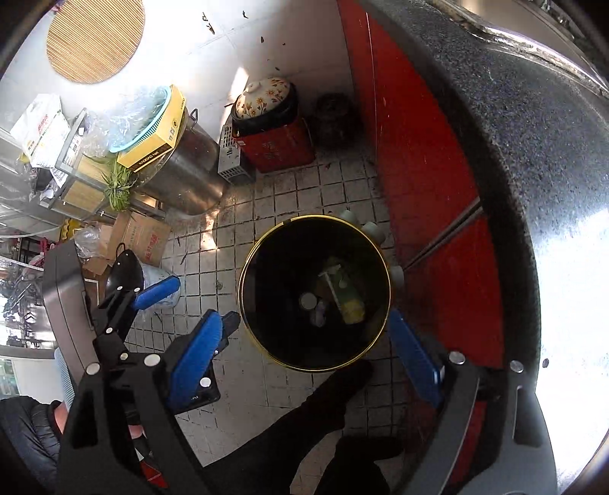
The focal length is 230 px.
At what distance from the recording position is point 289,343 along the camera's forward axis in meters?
0.425

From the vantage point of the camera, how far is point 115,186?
2.145ft

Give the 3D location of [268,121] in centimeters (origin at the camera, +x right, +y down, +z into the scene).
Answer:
(-13.1, -44.4, 71.8)

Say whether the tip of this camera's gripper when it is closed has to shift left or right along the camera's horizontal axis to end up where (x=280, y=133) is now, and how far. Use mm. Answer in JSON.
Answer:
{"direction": "left", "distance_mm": 93}

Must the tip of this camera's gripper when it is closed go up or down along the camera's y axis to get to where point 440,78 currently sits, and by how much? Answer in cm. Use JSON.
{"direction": "up", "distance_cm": 13.4}

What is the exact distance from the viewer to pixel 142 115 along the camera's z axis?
0.526 metres

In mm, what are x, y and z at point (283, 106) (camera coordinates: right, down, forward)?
(-78, -491, 695)

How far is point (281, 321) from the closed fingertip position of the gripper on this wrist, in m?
0.371

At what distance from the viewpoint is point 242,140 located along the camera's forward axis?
78.9cm

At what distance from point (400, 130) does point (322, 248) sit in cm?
30.0

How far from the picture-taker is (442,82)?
8.9 cm

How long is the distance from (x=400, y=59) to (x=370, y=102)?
0.394 metres

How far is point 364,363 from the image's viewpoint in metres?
0.728

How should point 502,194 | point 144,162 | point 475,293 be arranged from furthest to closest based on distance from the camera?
point 144,162
point 475,293
point 502,194

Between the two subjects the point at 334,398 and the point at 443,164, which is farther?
the point at 334,398

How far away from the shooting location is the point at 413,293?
0.490m

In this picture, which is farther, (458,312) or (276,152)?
(276,152)

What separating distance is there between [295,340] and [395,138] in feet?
1.494

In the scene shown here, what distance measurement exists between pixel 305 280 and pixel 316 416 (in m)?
0.384

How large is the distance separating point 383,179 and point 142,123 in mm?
826

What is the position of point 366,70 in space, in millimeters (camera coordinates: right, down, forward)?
(154, -458, 452)

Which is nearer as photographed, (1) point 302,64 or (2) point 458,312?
(2) point 458,312

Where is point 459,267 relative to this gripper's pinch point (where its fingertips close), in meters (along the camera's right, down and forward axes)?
(0.162, -0.017, 0.080)

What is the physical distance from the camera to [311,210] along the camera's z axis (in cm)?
93.3

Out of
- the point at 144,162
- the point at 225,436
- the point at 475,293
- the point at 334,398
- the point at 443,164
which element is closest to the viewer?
the point at 475,293

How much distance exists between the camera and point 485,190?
8.7 cm

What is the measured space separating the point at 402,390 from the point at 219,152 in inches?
48.79
